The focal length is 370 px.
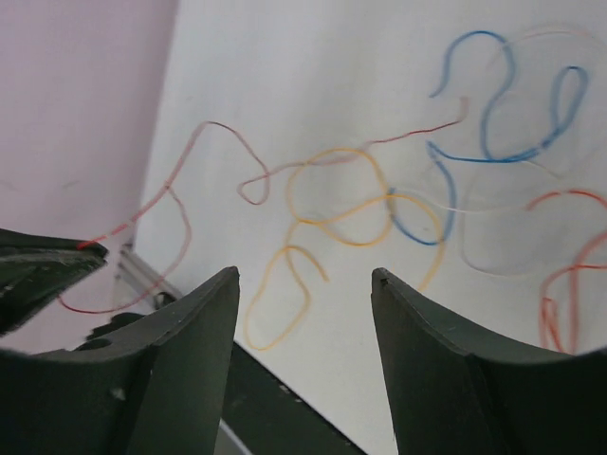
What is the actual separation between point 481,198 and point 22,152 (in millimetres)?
708

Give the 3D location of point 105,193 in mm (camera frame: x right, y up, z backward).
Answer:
(-405, 73, -738)

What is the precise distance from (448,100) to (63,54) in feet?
2.062

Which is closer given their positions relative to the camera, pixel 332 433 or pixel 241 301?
pixel 332 433

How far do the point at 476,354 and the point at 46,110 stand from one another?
0.768 m

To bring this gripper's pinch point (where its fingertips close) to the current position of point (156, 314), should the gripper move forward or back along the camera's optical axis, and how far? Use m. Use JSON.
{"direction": "back", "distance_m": 0.056}

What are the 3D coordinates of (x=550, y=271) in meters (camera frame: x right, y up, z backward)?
(0.191, -0.033, -0.289)

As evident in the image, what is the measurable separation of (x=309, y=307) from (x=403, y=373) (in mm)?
357

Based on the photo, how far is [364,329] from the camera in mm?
399

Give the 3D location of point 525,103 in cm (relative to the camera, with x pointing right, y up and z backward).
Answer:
(18.0, 10.4, -30.3)

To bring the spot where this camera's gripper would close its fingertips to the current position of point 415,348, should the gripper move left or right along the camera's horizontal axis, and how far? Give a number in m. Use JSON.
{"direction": "right", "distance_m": 0.027}

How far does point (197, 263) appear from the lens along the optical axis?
0.610 m

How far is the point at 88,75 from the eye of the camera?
0.649 meters

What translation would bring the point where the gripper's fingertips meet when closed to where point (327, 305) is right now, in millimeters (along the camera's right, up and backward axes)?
(24, -71, -284)

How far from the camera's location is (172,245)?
0.664 metres

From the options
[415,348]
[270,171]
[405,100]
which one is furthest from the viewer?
[270,171]

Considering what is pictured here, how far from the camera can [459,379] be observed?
0.062 meters

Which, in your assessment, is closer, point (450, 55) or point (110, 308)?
point (450, 55)

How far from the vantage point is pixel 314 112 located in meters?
0.454

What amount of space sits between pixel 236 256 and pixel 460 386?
49.8 cm

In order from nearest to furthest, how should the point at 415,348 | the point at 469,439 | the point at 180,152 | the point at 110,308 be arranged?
1. the point at 469,439
2. the point at 415,348
3. the point at 180,152
4. the point at 110,308

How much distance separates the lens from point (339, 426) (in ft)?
1.373

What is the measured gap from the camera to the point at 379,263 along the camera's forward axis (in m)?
0.390

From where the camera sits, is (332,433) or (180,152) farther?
(180,152)

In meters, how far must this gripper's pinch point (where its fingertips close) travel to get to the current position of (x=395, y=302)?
0.051

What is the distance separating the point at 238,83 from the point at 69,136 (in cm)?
34.8

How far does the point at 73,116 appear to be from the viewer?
0.654m
